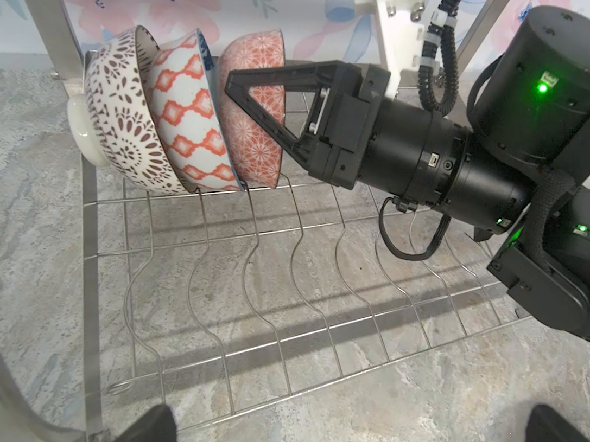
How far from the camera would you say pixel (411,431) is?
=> approximately 29.0 cm
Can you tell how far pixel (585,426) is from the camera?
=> approximately 30.9 cm
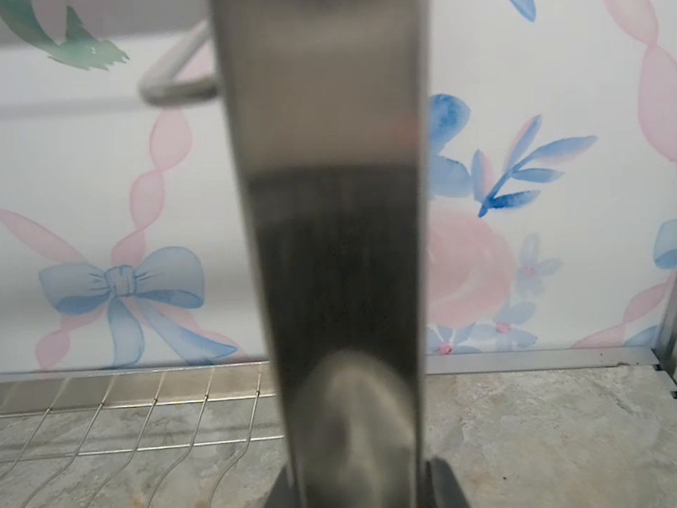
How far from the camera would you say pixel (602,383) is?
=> approximately 39.8 cm
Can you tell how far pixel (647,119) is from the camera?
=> approximately 34.5 cm
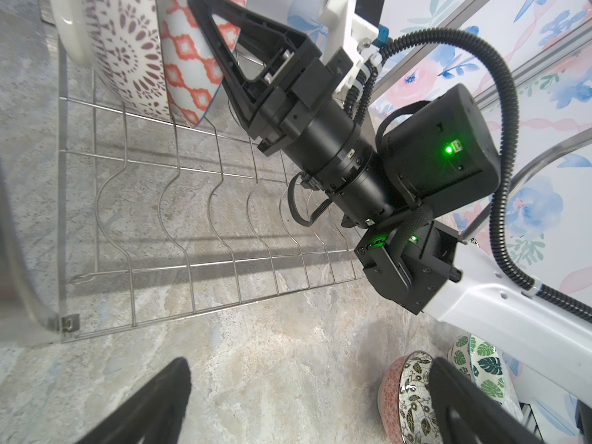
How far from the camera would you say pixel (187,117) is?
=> approximately 21.4 cm
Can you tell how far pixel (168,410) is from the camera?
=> approximately 8.0 cm
